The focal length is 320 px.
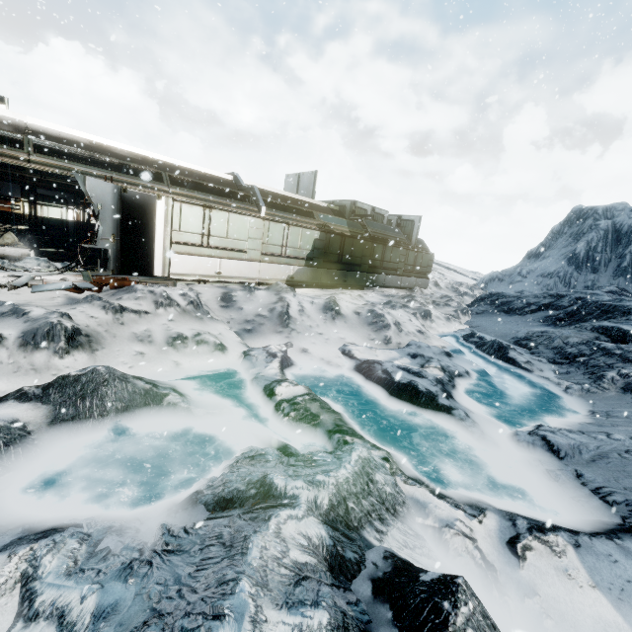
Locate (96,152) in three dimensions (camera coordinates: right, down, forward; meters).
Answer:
(-7.55, -5.61, 10.85)

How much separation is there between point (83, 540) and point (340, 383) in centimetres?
543

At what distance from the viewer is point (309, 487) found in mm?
3260

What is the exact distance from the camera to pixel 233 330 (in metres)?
8.96

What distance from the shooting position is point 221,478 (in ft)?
11.6

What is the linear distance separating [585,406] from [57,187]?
20.9 metres

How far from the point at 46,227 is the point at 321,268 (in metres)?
13.2

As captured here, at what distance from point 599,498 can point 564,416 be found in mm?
3496

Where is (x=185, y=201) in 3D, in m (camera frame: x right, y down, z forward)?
(-4.52, -3.94, 10.91)

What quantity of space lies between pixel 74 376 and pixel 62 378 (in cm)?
15

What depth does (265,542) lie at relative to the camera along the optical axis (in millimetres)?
2561

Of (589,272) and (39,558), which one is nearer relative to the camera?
(39,558)

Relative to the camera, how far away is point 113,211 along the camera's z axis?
952 cm

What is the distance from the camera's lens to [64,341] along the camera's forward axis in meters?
5.59

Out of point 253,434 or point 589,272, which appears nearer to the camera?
point 253,434

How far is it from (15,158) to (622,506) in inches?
562

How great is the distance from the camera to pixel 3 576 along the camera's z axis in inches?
92.8

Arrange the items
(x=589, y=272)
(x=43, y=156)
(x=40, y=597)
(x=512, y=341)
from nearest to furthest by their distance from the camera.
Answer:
(x=40, y=597)
(x=43, y=156)
(x=512, y=341)
(x=589, y=272)

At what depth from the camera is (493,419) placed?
6516mm

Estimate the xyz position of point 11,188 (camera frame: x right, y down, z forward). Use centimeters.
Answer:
(-1342, -563, 1392)

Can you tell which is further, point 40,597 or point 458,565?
point 458,565

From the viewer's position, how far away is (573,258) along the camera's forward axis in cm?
2930

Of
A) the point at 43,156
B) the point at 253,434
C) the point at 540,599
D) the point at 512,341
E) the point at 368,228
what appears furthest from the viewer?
the point at 368,228
